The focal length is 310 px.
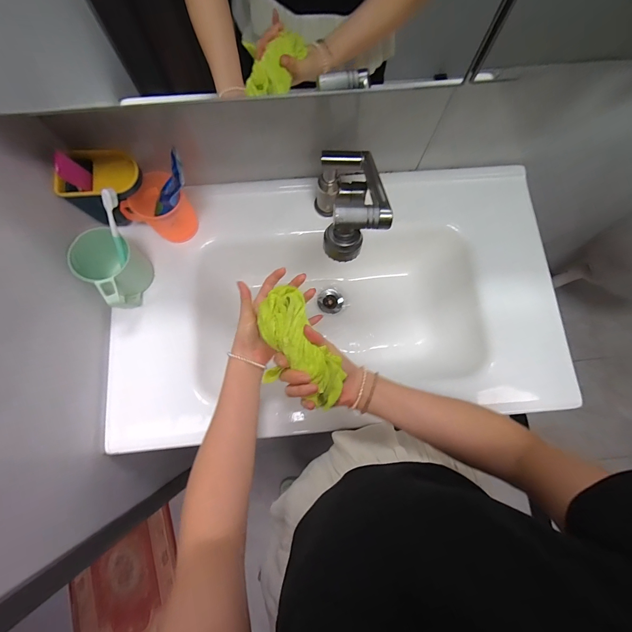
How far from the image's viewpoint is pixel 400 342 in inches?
26.12

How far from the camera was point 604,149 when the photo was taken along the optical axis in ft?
3.172

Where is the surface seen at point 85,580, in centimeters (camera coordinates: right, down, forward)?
(-80.4, 92.4, 109.5)

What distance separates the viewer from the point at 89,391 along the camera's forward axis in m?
0.501

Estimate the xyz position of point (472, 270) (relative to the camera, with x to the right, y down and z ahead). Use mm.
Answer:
(291, -85, 583)

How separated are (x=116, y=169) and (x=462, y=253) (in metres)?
0.594

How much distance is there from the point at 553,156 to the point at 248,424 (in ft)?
4.477

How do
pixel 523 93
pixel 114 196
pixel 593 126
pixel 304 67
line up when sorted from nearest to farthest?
1. pixel 114 196
2. pixel 304 67
3. pixel 523 93
4. pixel 593 126

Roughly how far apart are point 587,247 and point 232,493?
144.0 cm

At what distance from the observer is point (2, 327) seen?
0.379 meters

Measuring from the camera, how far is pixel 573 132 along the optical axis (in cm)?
101.4

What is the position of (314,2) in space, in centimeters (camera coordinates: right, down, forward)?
(-0.3, -56.5, 56.5)

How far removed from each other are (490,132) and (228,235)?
63.4cm

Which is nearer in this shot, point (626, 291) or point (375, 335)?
point (375, 335)

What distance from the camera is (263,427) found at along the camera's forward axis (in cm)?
51.0

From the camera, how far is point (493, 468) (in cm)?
34.8

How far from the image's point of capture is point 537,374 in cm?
62.4

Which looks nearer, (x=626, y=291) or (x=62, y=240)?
(x=62, y=240)

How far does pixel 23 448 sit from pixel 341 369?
422mm

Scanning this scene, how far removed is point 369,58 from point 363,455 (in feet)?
2.430

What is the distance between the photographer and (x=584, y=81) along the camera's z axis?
1.598 feet

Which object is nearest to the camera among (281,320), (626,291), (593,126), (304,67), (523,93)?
(281,320)

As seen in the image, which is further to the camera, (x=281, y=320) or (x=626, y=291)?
(x=626, y=291)
